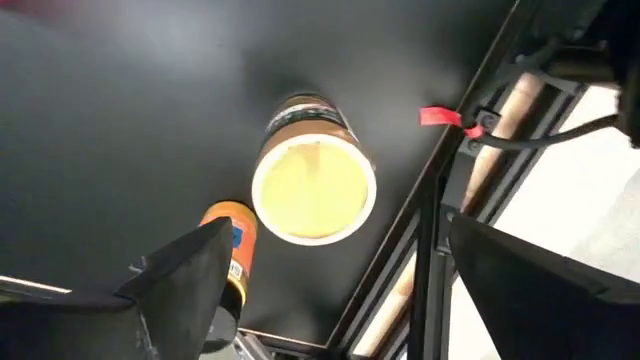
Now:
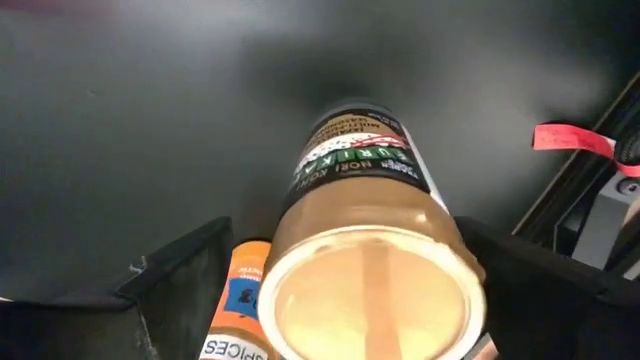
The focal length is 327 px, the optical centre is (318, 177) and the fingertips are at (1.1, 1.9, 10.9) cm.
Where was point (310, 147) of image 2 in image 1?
[276, 114]
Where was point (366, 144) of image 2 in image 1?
[311, 108]
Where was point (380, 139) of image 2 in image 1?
[320, 106]
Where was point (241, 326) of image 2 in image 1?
[236, 257]
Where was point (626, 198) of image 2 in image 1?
[472, 152]
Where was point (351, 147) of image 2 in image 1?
[302, 109]
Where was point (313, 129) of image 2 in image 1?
[276, 110]
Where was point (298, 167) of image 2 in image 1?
[269, 125]
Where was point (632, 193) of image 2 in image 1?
[475, 149]
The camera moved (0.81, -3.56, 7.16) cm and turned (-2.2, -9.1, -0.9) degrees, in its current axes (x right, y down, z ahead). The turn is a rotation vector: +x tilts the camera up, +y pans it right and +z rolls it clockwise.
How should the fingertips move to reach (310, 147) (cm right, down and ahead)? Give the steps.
Match in image 1: (276, 114)
Lens distortion: small
With the camera's turn undone = (276, 114) rotated by (2.2, 9.1, 0.9) degrees = (329, 101)
Shift in y = 101 − 147 = -46 px
Pixels from centre = 101 − 177 = -76 px
Depth = (focal length × move down − pixels from centre × move ahead) / shift = (327 × (-3.56) − (-76) × 7.16) / (-46) = (-1164.12 − (-544.16)) / (-46) = -619.96 / (-46) = 13.5 cm
Right of the camera = (x − centre x) × depth / focal length = (310 − 318) × 13.5 / 327 = -0.3 cm
Down from the camera = (y − centre y) × depth / focal length = (147 − 177) × 13.5 / 327 = -1.2 cm
Offset = (right, down, depth) − fingertips = (-0.3, -1.2, 13.5) − (1.1, 1.9, 10.9) = (-1.4, -3.1, 2.6) cm
Between the fingers? no
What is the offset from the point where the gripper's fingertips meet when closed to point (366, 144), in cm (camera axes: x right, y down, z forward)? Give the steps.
Match in image 1: (311, 108)
Lens distortion: small
With the camera's turn undone = (311, 108) rotated by (2.2, 9.1, 0.9) degrees = (365, 94)
Shift in y = 94 − 144 = -50 px
Pixels from centre = 94 − 177 = -83 px
Depth = (focal length × move down − pixels from centre × move ahead) / shift = (327 × (-3.56) − (-83) × 7.16) / (-50) = (-1164.12 − (-594.28)) / (-50) = -569.84 / (-50) = 11.4 cm
Right of the camera = (x − centre x) × depth / focal length = (366 − 318) × 11.4 / 327 = 1.7 cm
Down from the camera = (y − centre y) × depth / focal length = (144 − 177) × 11.4 / 327 = -1.2 cm
Offset = (right, down, depth) − fingertips = (1.7, -1.2, 11.4) − (1.1, 1.9, 10.9) = (0.6, -3.1, 0.5) cm
Between the fingers? no
